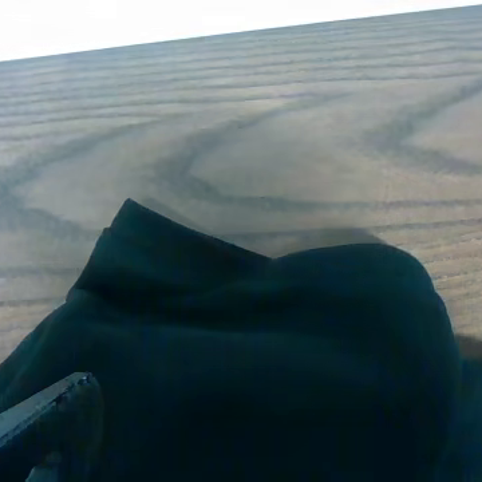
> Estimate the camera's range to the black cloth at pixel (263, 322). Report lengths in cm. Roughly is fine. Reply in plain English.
Looks like 17 centimeters.
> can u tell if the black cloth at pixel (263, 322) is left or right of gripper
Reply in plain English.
I'd say left.
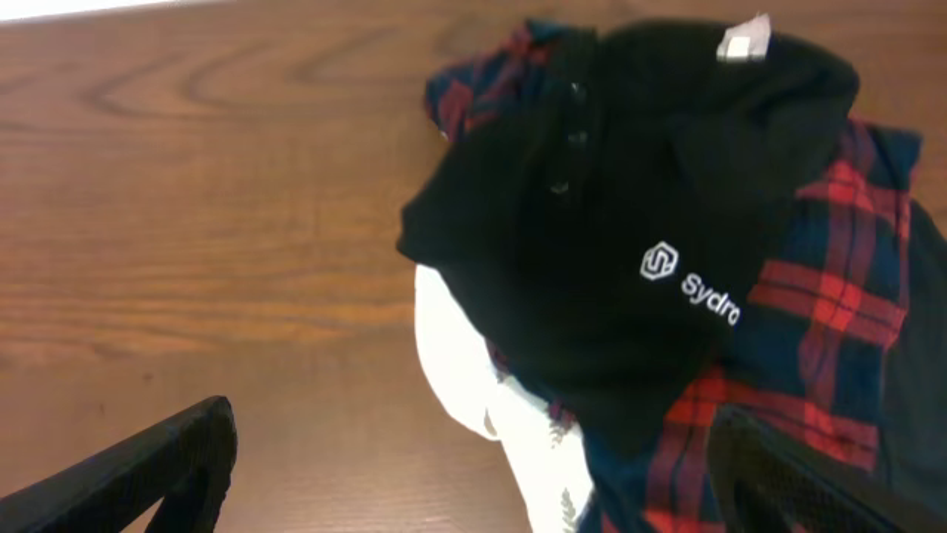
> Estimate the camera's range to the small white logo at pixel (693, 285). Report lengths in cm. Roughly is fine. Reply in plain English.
Looks like 27 centimeters.
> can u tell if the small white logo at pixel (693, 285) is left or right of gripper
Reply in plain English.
I'd say right.
